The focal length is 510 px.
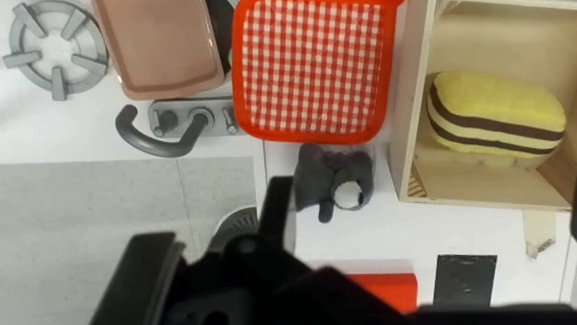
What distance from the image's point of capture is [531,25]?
0.324 metres

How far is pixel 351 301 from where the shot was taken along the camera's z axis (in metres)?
0.088

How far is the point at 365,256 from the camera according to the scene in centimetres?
40.6

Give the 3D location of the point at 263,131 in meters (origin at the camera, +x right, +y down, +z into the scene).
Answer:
(-0.017, -0.022, 0.364)

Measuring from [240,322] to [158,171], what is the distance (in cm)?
127.6

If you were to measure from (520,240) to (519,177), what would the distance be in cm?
6.8

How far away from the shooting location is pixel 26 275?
4.950 feet

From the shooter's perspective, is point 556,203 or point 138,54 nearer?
point 556,203

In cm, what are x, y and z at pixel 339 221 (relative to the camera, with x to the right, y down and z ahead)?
(4.0, 4.6, 39.7)

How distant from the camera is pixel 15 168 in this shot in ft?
4.510

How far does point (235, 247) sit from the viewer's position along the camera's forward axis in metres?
0.113

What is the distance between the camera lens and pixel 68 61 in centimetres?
74.7

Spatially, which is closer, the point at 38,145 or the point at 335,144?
the point at 335,144

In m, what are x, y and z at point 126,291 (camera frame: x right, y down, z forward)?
(-0.029, 0.023, 0.098)

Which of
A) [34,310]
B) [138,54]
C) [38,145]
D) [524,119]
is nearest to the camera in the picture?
[524,119]

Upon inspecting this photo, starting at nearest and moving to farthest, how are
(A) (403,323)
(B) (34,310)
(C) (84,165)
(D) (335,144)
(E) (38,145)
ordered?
(A) (403,323), (D) (335,144), (E) (38,145), (C) (84,165), (B) (34,310)

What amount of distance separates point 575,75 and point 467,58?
77 millimetres

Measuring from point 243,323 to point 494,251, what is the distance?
339 millimetres

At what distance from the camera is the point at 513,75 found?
338 mm

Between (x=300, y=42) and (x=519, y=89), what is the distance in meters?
0.145

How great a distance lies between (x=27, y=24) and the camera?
2.388ft

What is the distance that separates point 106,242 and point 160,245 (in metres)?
1.422

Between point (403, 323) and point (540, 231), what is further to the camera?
point (540, 231)
